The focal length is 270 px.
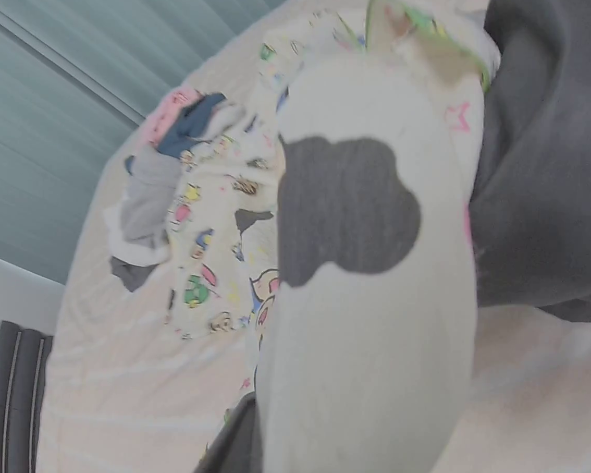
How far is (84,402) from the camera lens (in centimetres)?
36.2

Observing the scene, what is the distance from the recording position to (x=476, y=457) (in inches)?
4.70

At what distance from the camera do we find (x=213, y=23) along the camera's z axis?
950 mm

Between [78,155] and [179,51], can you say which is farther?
[78,155]

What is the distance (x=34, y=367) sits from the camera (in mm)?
1225

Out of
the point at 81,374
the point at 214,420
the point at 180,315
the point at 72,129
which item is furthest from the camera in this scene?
the point at 72,129

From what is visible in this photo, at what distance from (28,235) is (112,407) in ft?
6.121

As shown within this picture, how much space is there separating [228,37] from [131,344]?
124.1cm

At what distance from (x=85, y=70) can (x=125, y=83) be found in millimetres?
195

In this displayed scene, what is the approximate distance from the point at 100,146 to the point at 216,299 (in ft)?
4.543

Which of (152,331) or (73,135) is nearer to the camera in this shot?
(152,331)

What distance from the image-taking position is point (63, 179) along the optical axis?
120.8 cm

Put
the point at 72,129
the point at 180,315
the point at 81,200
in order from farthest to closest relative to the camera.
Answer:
the point at 81,200 > the point at 72,129 > the point at 180,315

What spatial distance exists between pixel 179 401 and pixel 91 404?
0.274 metres

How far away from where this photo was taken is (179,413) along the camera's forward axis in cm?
24.9

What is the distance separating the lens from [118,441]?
27.4 cm

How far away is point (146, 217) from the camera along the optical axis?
37.7 cm

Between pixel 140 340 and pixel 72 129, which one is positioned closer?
pixel 140 340

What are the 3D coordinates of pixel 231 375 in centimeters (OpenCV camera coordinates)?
(-6.1, 13.7, 24.1)

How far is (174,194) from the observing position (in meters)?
0.373

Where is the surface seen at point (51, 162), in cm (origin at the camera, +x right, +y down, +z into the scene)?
(-133.0, -43.3, 111.1)

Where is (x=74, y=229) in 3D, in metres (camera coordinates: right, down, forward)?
(-1.485, -0.065, 1.468)

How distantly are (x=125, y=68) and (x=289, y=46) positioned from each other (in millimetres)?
1142
